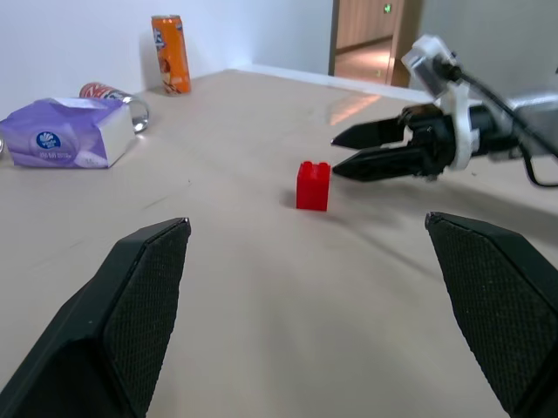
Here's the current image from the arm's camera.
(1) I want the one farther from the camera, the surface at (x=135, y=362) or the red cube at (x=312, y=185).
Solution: The red cube at (x=312, y=185).
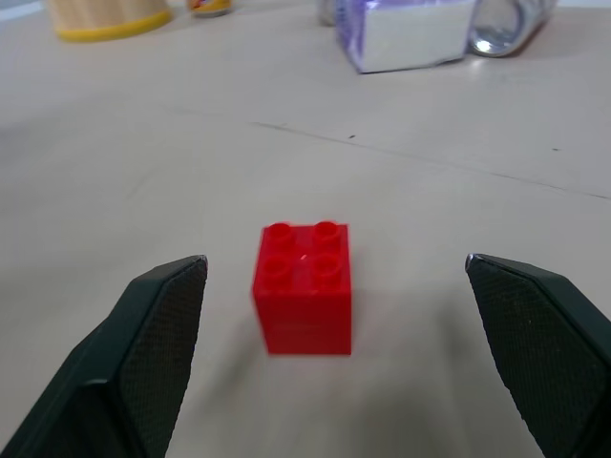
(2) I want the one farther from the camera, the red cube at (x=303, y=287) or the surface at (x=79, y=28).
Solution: The surface at (x=79, y=28).
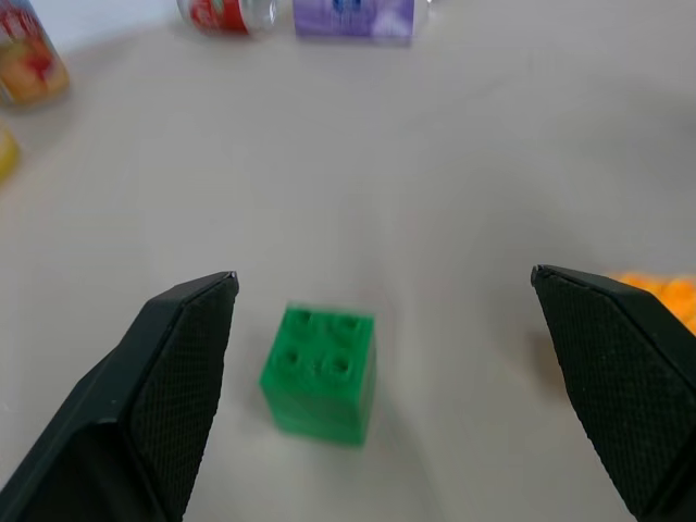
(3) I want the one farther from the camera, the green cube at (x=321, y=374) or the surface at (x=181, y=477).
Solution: The green cube at (x=321, y=374).
